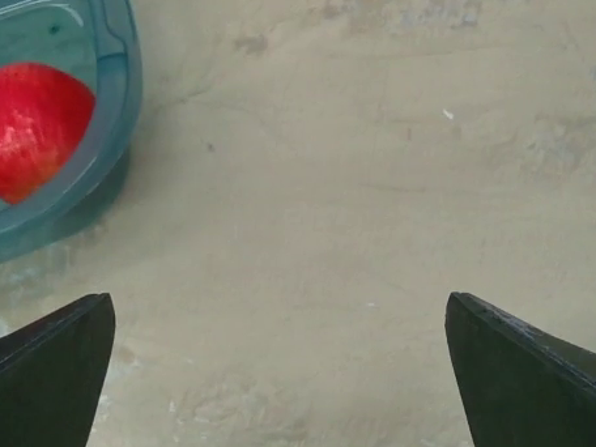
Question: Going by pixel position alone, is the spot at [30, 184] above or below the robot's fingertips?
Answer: The spot at [30, 184] appears above the robot's fingertips in the frame.

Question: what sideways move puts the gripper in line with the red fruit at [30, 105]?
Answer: It's 128 mm left.

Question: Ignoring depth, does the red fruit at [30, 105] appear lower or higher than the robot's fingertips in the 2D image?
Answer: In the 2D image, the red fruit at [30, 105] appears higher than the robot's fingertips.

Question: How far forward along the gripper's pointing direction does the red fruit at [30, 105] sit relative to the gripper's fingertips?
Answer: 157 mm from the fingertips.

